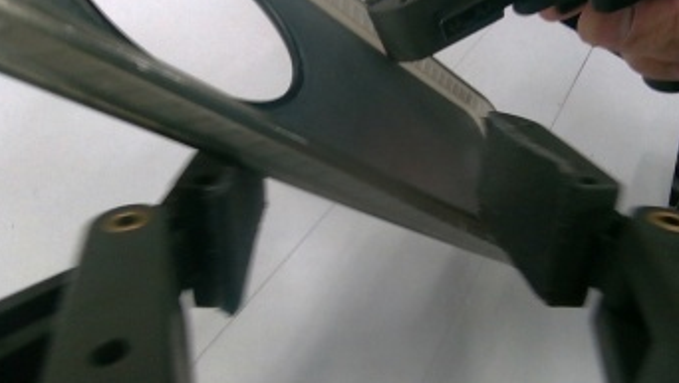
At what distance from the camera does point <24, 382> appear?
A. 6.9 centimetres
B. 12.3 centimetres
A. 6.9 centimetres
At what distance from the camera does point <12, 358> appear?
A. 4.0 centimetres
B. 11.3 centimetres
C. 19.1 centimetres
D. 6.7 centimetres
D. 6.7 centimetres
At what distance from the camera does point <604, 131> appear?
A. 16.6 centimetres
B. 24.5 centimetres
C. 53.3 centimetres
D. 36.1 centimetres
D. 36.1 centimetres
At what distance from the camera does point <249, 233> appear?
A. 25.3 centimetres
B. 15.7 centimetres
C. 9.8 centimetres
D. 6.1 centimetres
C. 9.8 centimetres
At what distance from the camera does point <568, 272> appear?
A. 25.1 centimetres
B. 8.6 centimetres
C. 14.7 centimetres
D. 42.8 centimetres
B. 8.6 centimetres
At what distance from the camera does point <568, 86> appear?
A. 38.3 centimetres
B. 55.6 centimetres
A. 38.3 centimetres
